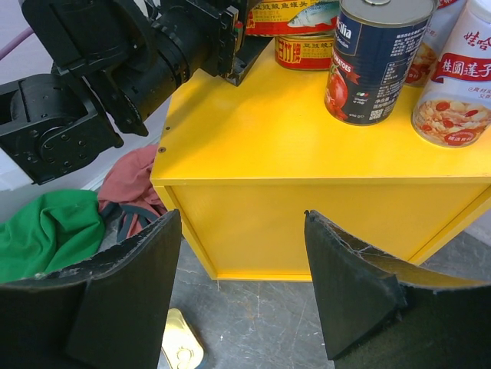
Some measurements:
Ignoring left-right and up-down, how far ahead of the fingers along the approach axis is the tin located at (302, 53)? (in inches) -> 10.0 inches along the approach axis.
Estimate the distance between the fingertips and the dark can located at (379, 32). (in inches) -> 7.4 inches in a straight line.
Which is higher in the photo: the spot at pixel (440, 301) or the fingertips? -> The fingertips are higher in the photo.
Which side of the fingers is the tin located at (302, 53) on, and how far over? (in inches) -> It comes to 2.7 inches to the right.
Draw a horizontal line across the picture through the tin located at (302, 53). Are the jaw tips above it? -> No.
